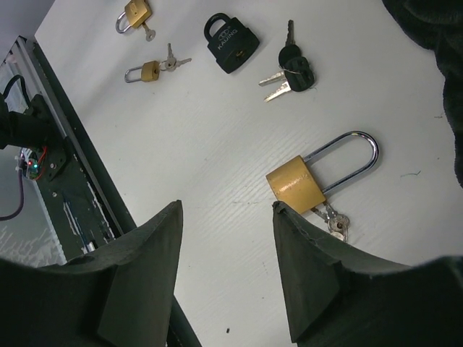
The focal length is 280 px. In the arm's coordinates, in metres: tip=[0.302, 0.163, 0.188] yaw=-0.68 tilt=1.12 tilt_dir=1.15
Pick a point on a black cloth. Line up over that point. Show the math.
Black cloth: at (431, 22)
Spot straight below the gripper: (304, 214)
Error right in the image ≈ 0.122 m
Error up in the image ≈ 0.147 m
Image right, in the arm's axes = (cos(yaw), sin(yaw)) = (cos(-0.68), sin(-0.68)) = (0.778, -0.629)
Image up, in the arm's axes = (-sin(yaw), cos(yaw)) = (0.629, 0.778)
Move = error right × image right + error up × image up = 0.122 × (0.778, -0.629) + 0.147 × (0.629, 0.778) = (0.187, 0.038) m
Goal = tip + move = (0.302, 0.163) + (0.187, 0.038) = (0.489, 0.201) m
Length of the move = √(0.187² + 0.038²) = 0.191 m
Lined up before moving (within 0.02 m)? 0.191 ≥ 0.02, so no
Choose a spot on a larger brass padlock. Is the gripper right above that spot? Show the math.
Larger brass padlock: at (294, 187)
Spot straight below the gripper: (304, 214)
Error right in the image ≈ -0.006 m
Error up in the image ≈ 0.028 m
Image right, in the arm's axes = (cos(yaw), sin(yaw)) = (cos(-0.68), sin(-0.68)) = (0.778, -0.629)
Image up, in the arm's axes = (-sin(yaw), cos(yaw)) = (0.629, 0.778)
Move = error right × image right + error up × image up = -0.006 × (0.778, -0.629) + 0.028 × (0.629, 0.778) = (0.013, 0.026) m
Goal = tip + move = (0.302, 0.163) + (0.013, 0.026) = (0.315, 0.189) m
Length of the move = √(0.013² + 0.026²) = 0.029 m
Lined up (within 0.02 m)? 0.029 ≥ 0.02, so no
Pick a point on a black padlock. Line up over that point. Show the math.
Black padlock: at (234, 43)
Spot straight below the gripper: (304, 214)
Error right in the image ≈ -0.070 m
Error up in the image ≈ 0.207 m
Image right, in the arm's axes = (cos(yaw), sin(yaw)) = (cos(-0.68), sin(-0.68)) = (0.778, -0.629)
Image up, in the arm's axes = (-sin(yaw), cos(yaw)) = (0.629, 0.778)
Move = error right × image right + error up × image up = -0.070 × (0.778, -0.629) + 0.207 × (0.629, 0.778) = (0.076, 0.205) m
Goal = tip + move = (0.302, 0.163) + (0.076, 0.205) = (0.378, 0.368) m
Length of the move = √(0.076² + 0.205²) = 0.219 m
Lined up before moving (within 0.02 m)? 0.219 ≥ 0.02, so no
